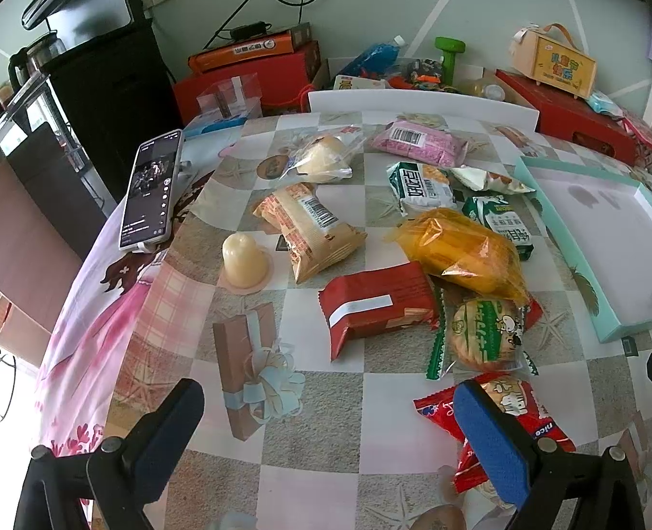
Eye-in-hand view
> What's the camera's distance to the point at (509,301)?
0.182m.
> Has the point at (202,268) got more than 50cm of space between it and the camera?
No.
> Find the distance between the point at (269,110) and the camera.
0.563m.
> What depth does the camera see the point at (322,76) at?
0.576m.
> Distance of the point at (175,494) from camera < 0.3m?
Yes.
